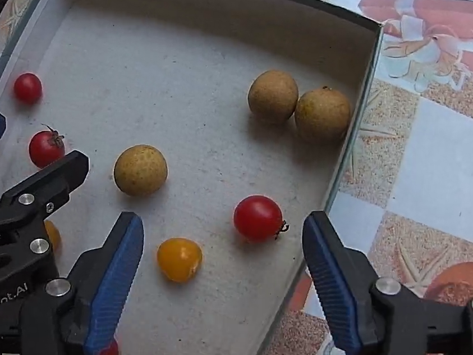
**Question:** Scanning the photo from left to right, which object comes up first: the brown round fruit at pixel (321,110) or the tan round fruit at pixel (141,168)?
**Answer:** The tan round fruit

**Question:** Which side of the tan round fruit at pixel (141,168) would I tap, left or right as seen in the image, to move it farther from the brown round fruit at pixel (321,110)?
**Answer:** Right

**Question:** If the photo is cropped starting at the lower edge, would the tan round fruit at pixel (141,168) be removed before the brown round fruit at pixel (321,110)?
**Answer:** Yes

